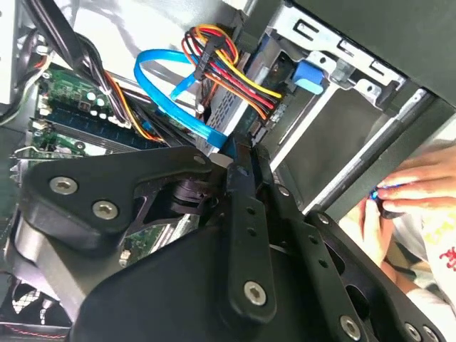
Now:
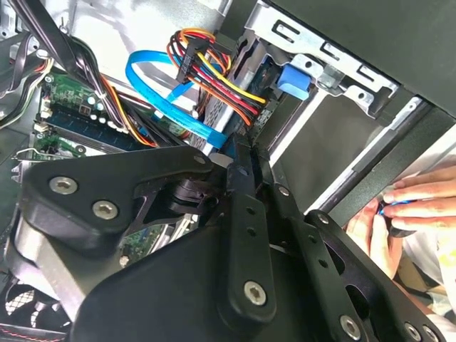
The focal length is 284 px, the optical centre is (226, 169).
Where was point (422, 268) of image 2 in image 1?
[408, 247]
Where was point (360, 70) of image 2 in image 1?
[372, 65]
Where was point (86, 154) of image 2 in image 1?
[85, 150]
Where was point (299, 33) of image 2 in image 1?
[318, 31]
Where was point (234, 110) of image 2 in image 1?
[250, 105]
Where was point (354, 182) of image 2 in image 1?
[362, 169]
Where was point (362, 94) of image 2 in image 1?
[370, 87]
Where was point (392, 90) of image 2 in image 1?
[399, 83]
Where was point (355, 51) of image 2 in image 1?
[369, 48]
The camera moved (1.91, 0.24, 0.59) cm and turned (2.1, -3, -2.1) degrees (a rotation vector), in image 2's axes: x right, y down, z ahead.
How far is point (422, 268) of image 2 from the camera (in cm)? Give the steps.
In image 1: (408, 247)
Lens distortion: small
Corrected for the turn = (408, 247) rotated by (-2.1, 3, 2.1) degrees = (429, 269)
Parallax in x = 429 − 422 = 7 px, too small to triangulate
Estimated depth ≈ 71.5 cm
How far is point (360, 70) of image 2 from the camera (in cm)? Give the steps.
In image 1: (372, 65)
Lens distortion: small
Corrected for the turn = (372, 65) rotated by (-2.1, 3, 2.1) degrees = (393, 80)
Parallax in x = 393 − 360 = 33 px
Pixels from centre = 393 − 226 = 167 px
Depth = (focal length × move right − pixels from centre × move ahead) ÷ parallax = (284 × 1.91 − 167 × 0.59) ÷ 33 = (542.44 − 98.53) ÷ 33 = 443.91 ÷ 33 = 13.5 cm
